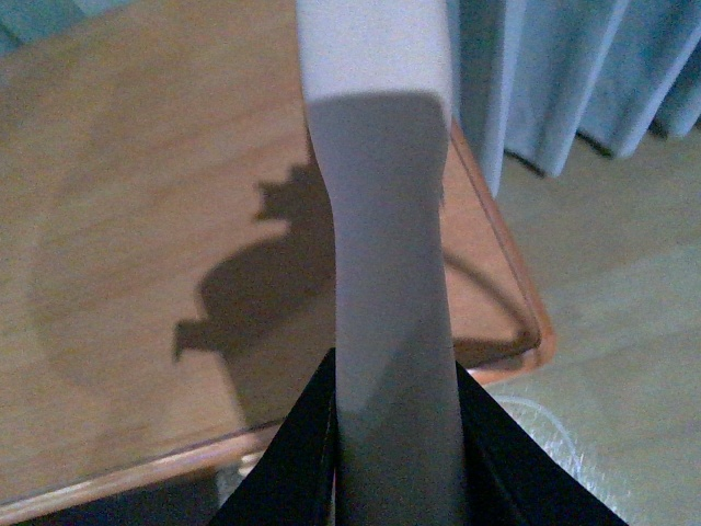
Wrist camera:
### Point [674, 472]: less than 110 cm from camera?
Yes

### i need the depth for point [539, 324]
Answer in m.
The camera is 0.223 m from point [539, 324].

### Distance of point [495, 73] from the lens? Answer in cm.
56.3 cm, roughly.

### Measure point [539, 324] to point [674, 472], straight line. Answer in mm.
Close to 608 mm.

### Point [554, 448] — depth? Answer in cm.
About 67.1 cm from the camera.

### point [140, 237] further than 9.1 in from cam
Yes

